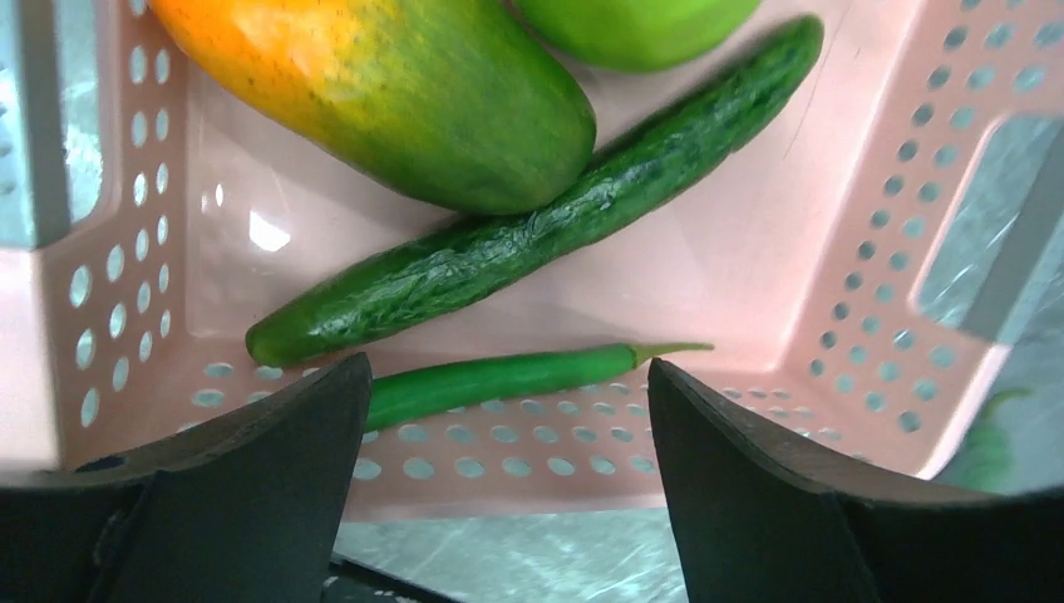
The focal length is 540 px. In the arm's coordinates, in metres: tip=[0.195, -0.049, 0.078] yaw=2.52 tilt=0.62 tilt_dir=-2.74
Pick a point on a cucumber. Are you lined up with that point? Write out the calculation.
Cucumber: at (423, 279)
Going straight down, the gripper lands at: (469, 311)
Error right in the picture ≈ -0.015 m
Error up in the picture ≈ 0.014 m
Picture right, in the arm's axes = (cos(yaw), sin(yaw)) = (cos(2.52), sin(2.52)) = (-0.813, 0.582)
Picture up, in the arm's axes = (-sin(yaw), cos(yaw)) = (-0.582, -0.813)
Move = error right × picture right + error up × picture up = -0.015 × (-0.813, 0.582) + 0.014 × (-0.582, -0.813) = (0.004, -0.020) m
Target = tip + move = (0.195, -0.049) + (0.004, -0.020) = (0.199, -0.069) m
Length of the move = √(0.004² + (-0.020)²) = 0.02040 m
Lined up (within 0.02 m)? 0.02040 ≥ 0.02, so no
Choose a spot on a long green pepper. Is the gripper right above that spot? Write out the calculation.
Long green pepper: at (415, 395)
Going straight down, the gripper lands at: (469, 311)
Error right in the picture ≈ -0.022 m
Error up in the picture ≈ -0.019 m
Picture right, in the arm's axes = (cos(yaw), sin(yaw)) = (cos(2.52), sin(2.52)) = (-0.813, 0.582)
Picture up, in the arm's axes = (-sin(yaw), cos(yaw)) = (-0.582, -0.813)
Move = error right × picture right + error up × picture up = -0.022 × (-0.813, 0.582) + (-0.019) × (-0.582, -0.813) = (0.029, 0.003) m
Target = tip + move = (0.195, -0.049) + (0.029, 0.003) = (0.224, -0.046) m
Length of the move = √(0.029² + 0.003²) = 0.029 m
Lined up (within 0.02 m)? 0.029 ≥ 0.02, so no
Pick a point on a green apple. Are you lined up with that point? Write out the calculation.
Green apple: at (622, 34)
Going straight down, the gripper lands at: (469, 311)
Error right in the picture ≈ 0.040 m
Error up in the picture ≈ 0.087 m
Picture right, in the arm's axes = (cos(yaw), sin(yaw)) = (cos(2.52), sin(2.52)) = (-0.813, 0.582)
Picture up, in the arm's axes = (-sin(yaw), cos(yaw)) = (-0.582, -0.813)
Move = error right × picture right + error up × picture up = 0.040 × (-0.813, 0.582) + 0.087 × (-0.582, -0.813) = (-0.083, -0.047) m
Target = tip + move = (0.195, -0.049) + (-0.083, -0.047) = (0.112, -0.096) m
Length of the move = √((-0.083)² + (-0.047)²) = 0.095 m
Lined up (within 0.02 m)? 0.095 ≥ 0.02, so no
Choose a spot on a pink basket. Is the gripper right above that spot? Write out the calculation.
Pink basket: at (796, 244)
Going straight down, the gripper lands at: (469, 311)
Error right in the picture ≈ 0.162 m
Error up in the picture ≈ 0.007 m
Picture right, in the arm's axes = (cos(yaw), sin(yaw)) = (cos(2.52), sin(2.52)) = (-0.813, 0.582)
Picture up, in the arm's axes = (-sin(yaw), cos(yaw)) = (-0.582, -0.813)
Move = error right × picture right + error up × picture up = 0.162 × (-0.813, 0.582) + 0.007 × (-0.582, -0.813) = (-0.136, 0.089) m
Target = tip + move = (0.195, -0.049) + (-0.136, 0.089) = (0.059, 0.040) m
Length of the move = √((-0.136)² + 0.089²) = 0.163 m
Lined up (within 0.02 m)? 0.163 ≥ 0.02, so no
